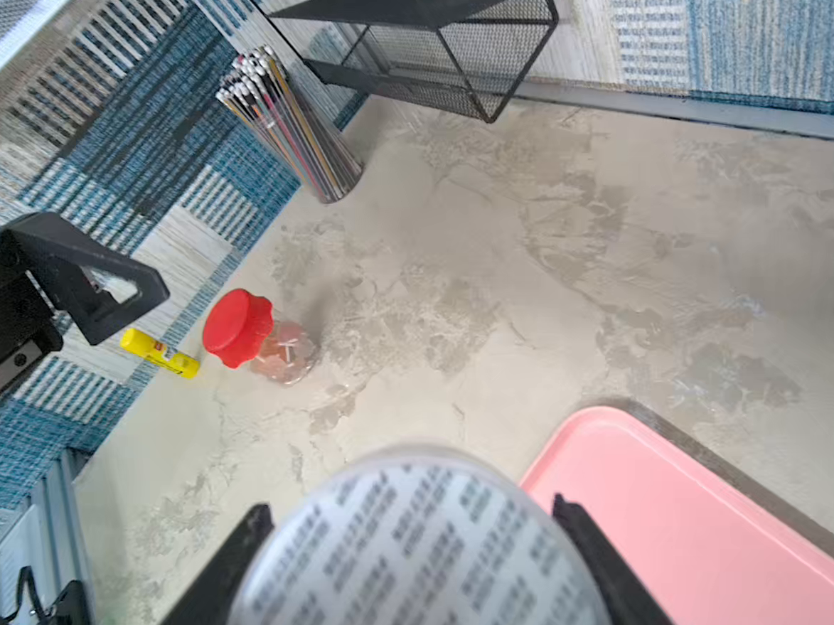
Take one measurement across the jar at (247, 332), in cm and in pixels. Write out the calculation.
Real size ~ 11.6 cm
Edge pixels: (208, 317), (314, 358)
Size in pixels = sqrt((314 - 208)**2 + (358 - 317)**2) = 114 px
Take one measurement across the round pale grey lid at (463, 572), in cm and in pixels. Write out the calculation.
Real size ~ 4.8 cm
Edge pixels: (248, 572), (588, 572)
Size in pixels = 588 - 248 = 340 px
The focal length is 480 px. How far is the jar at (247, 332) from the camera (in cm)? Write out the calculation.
Distance = focal length * real size / size in pixels = 480 * 11.6 / 114 = 48.8 cm
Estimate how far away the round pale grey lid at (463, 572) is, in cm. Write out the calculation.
Distance = focal length * real size / size in pixels = 480 * 4.8 / 340 = 6.8 cm
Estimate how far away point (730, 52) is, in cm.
41.6
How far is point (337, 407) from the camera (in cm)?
48.2
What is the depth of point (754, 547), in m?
0.270
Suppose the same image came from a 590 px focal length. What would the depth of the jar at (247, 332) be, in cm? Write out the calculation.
Distance = focal length * real size / size in pixels = 590 * 11.6 / 114 = 60.0 cm
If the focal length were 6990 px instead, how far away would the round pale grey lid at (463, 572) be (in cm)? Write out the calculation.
Distance = focal length * real size / size in pixels = 6990 * 4.8 / 340 = 98.7 cm
